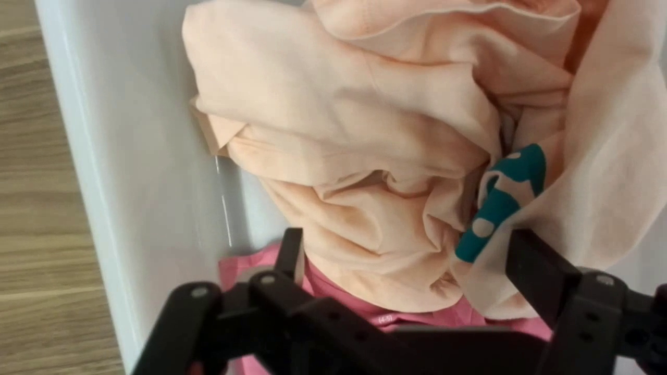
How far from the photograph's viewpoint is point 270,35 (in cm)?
17.6

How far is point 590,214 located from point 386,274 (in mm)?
122

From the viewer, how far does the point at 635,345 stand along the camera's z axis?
113mm

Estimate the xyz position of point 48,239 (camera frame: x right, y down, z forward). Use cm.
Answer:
(-20.0, 3.5, 26.7)

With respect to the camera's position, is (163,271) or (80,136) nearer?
(80,136)

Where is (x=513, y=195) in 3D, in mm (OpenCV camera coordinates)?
(73, 2, 156)

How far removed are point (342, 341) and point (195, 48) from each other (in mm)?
164

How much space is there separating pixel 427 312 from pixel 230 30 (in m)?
0.199

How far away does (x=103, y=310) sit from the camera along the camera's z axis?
0.913 feet

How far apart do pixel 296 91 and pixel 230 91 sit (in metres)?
0.037

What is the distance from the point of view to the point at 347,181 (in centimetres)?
22.5

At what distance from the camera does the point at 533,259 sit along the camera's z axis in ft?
0.459

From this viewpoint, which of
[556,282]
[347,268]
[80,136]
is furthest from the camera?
[347,268]

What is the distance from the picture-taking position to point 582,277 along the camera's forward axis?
0.118 m

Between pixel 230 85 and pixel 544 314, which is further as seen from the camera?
pixel 230 85

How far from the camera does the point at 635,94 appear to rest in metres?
0.127

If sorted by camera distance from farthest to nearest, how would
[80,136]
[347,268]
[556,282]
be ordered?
[347,268], [80,136], [556,282]

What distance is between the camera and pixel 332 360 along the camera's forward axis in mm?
83

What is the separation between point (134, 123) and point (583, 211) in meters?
0.194

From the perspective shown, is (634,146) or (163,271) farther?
(163,271)

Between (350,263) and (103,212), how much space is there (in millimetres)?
135

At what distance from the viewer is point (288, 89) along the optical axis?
0.182m

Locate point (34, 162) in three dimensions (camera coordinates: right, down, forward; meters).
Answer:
(-0.201, -0.018, 0.256)
